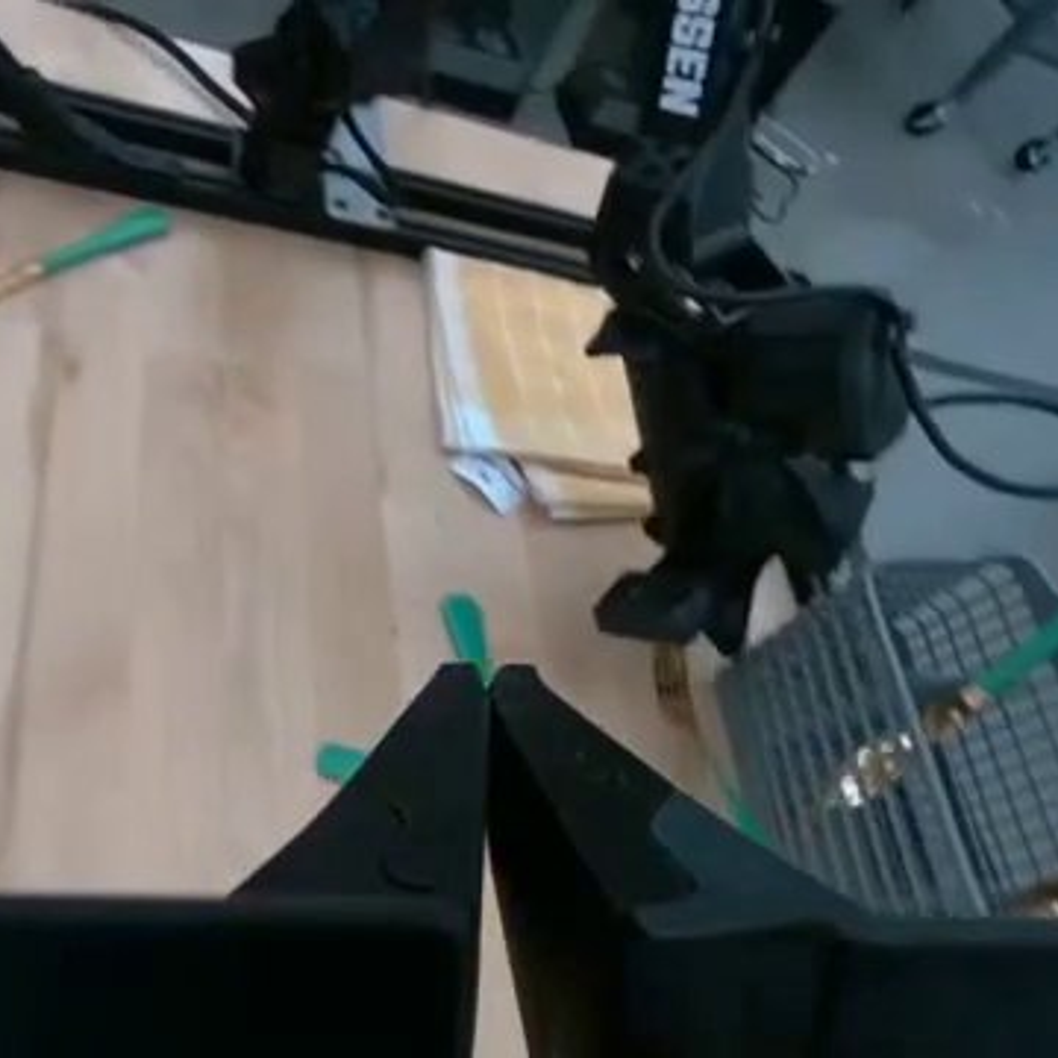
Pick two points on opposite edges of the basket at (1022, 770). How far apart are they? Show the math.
Physical size ≈ 17.1 cm
Edge pixels: (1022, 562), (1022, 891)
Size in the image = 891 - 562 = 329 px
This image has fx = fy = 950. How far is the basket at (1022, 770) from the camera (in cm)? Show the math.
Depth = focal length * physical size / size in the image = 950 * 17.1 / 329 = 49.4 cm
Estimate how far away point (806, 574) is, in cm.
49.7
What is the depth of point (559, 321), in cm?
69.1
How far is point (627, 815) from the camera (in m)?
0.069
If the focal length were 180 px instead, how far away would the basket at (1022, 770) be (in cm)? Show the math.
Depth = focal length * physical size / size in the image = 180 * 17.1 / 329 = 9.4 cm
